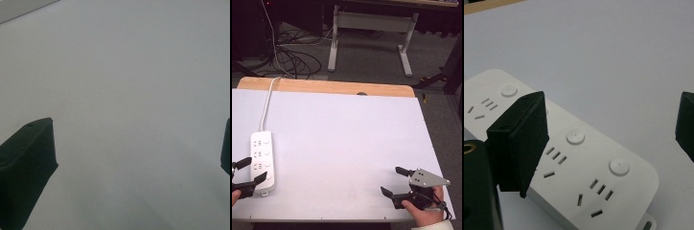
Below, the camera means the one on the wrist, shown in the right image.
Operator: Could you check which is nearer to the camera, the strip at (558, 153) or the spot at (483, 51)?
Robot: strip at (558, 153)
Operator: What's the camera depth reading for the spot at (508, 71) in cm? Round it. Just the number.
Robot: 28
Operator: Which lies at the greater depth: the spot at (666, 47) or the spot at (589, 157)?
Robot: spot at (666, 47)
